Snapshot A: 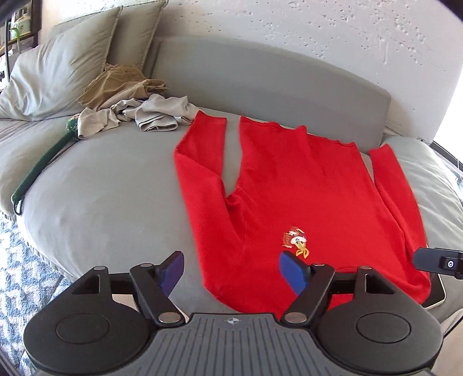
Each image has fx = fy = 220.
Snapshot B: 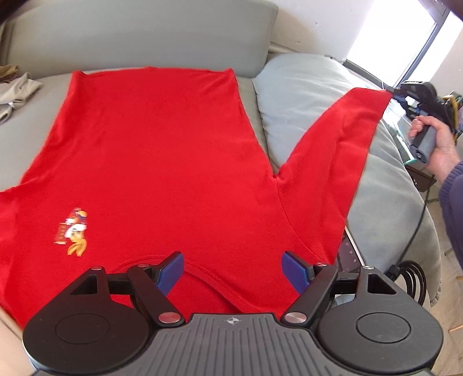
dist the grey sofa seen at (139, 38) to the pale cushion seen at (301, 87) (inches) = 17
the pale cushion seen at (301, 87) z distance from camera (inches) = 16
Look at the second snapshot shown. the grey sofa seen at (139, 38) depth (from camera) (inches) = 15
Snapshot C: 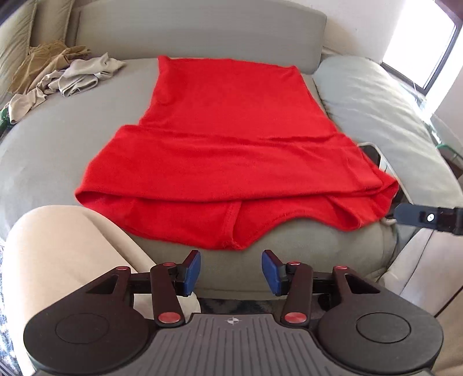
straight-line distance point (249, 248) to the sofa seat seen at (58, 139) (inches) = 14
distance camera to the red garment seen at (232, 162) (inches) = 10
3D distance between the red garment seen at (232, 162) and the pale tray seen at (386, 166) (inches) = 11
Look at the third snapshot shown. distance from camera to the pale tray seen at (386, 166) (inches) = 12
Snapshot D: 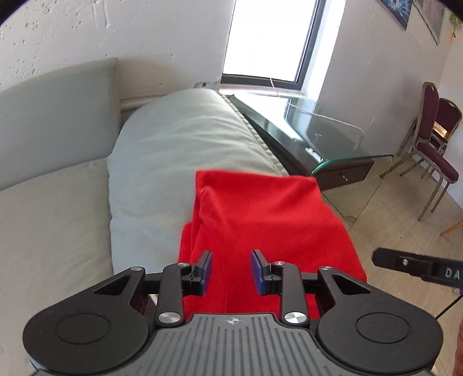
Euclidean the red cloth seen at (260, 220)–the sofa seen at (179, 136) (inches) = 9
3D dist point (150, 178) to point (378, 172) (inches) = 68
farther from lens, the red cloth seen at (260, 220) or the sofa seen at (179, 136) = sofa
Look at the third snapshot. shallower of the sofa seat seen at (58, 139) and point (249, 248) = point (249, 248)
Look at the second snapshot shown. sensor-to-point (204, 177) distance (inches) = 11
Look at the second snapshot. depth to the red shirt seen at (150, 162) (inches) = 10
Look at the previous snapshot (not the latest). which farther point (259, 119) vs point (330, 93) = point (330, 93)
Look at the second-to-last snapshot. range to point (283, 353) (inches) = 2
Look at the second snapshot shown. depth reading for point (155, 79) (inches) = 15
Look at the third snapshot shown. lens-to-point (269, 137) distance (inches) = 12
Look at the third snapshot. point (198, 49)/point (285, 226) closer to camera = point (285, 226)
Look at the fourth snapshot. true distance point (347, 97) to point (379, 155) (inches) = 22
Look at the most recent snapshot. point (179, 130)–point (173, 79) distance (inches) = 13
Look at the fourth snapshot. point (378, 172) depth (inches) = 57
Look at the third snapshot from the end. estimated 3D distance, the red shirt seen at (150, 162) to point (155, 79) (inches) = 10
